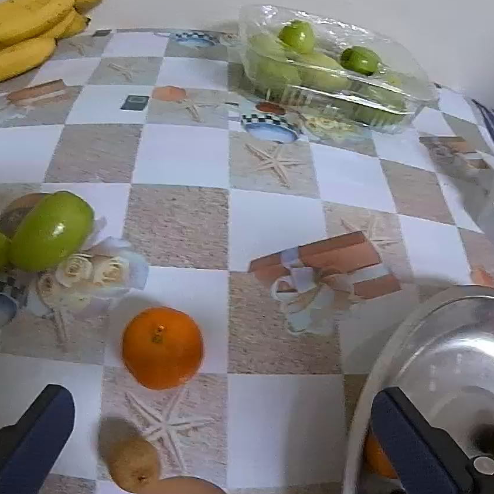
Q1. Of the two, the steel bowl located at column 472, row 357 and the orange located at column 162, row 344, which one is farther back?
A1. It's the steel bowl.

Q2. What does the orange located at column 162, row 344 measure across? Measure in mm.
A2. About 37 mm across.

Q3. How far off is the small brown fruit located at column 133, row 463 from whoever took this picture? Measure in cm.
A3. I'd say 13.9 cm.

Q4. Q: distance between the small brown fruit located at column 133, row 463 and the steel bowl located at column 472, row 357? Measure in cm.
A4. Approximately 22.2 cm.

